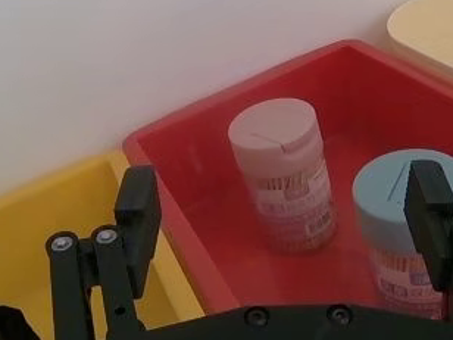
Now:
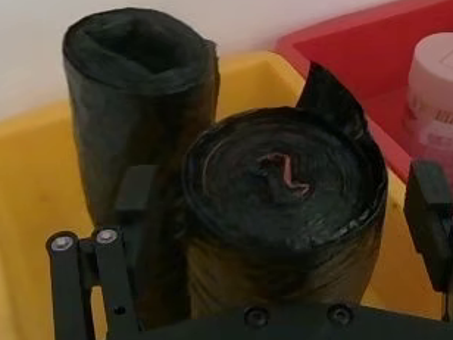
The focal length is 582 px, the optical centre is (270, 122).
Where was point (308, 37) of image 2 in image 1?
[152, 130]
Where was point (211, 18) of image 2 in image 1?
[64, 130]
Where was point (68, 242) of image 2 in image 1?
on the gripper
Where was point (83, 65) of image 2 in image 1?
out of view
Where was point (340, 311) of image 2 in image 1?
on the gripper
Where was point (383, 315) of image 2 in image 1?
on the gripper
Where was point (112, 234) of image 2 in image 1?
on the gripper
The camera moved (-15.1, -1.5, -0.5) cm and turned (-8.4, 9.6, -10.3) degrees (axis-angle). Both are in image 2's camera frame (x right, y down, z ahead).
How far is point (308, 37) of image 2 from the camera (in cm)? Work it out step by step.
Same point in image 1: (152, 130)
Lens distortion: small
Corrected for the turn = (152, 130) rotated by (8.4, -9.6, 10.3) degrees = (53, 11)
Shift in x = 53 - 308 = -255 px
Pixels from centre = 53 - 270 = -217 px
Depth = (focal length × move right - pixels from centre × move ahead) / shift = (582 × (-15.1) - (-217) × (-0.5)) / (-255) = (-8788.2 - 108.5) / (-255) = -8896.7 / (-255) = 34.9 cm
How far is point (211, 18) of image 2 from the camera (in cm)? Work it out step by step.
Same point in image 1: (64, 130)
Lens distortion: small
Corrected for the turn = (64, 130) rotated by (8.4, -9.6, 10.3) degrees = (-47, -8)
Shift in x = -47 - 211 = -258 px
Pixels from centre = -47 - 270 = -317 px
Depth = (focal length × move right - pixels from centre × move ahead) / shift = (582 × (-15.1) - (-317) × (-0.5)) / (-258) = (-8788.2 - 158.5) / (-258) = -8946.7 / (-258) = 34.7 cm
